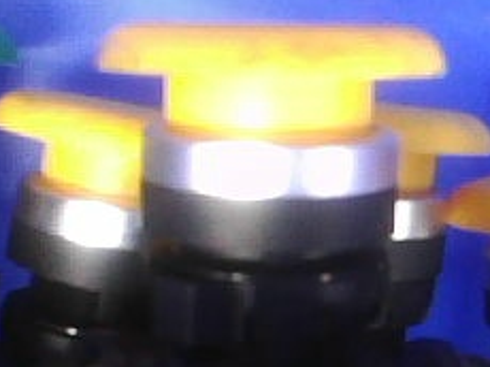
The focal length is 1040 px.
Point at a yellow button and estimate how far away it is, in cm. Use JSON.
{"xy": [239, 80], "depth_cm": 10.9}
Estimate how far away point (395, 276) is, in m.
0.139
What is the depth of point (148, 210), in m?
0.117
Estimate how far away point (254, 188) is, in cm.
10.9
